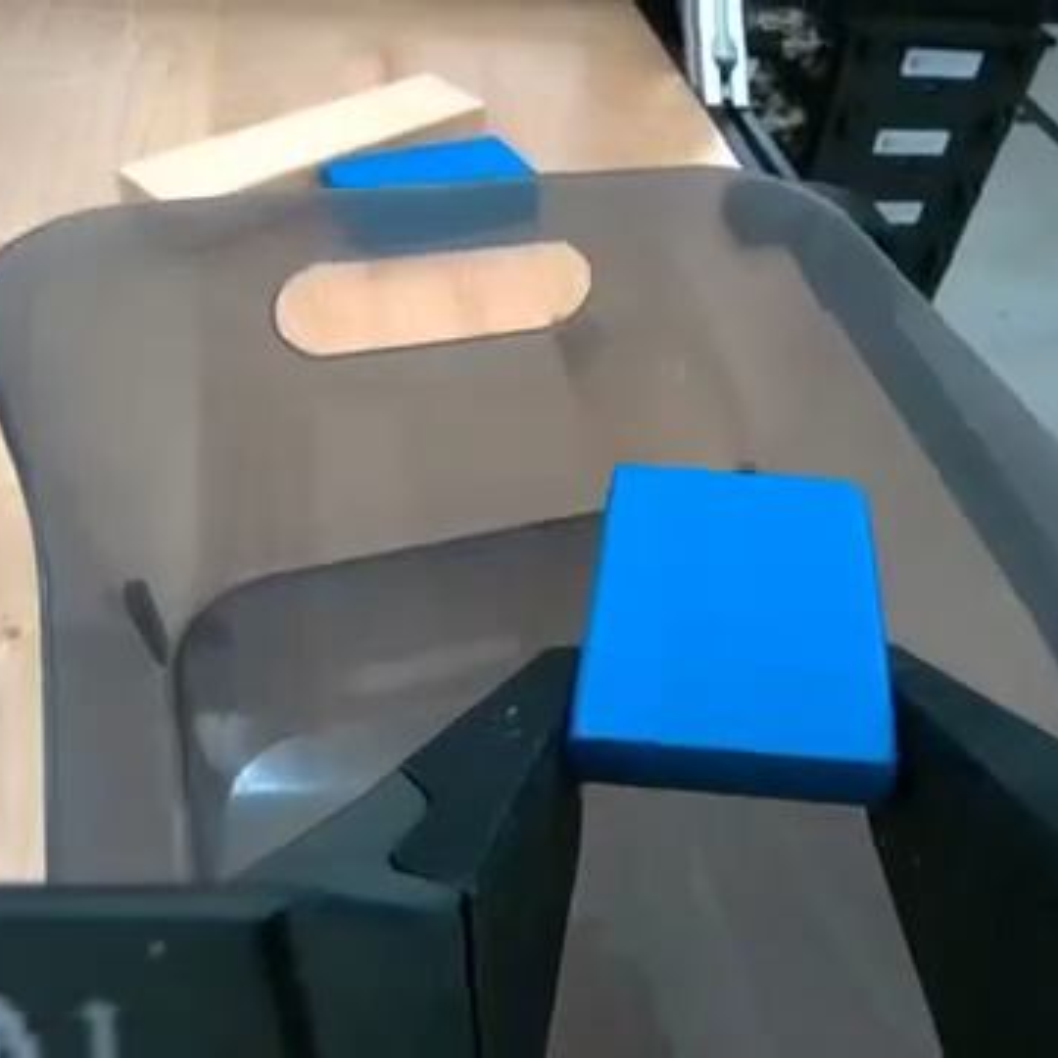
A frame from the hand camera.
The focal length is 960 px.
What does the blue block near (736, 703) measure across, in centimetres?
3.0 cm.
If I'm looking through this camera, how far away is the blue block near (736, 703), in centimetres?
9.0 cm.
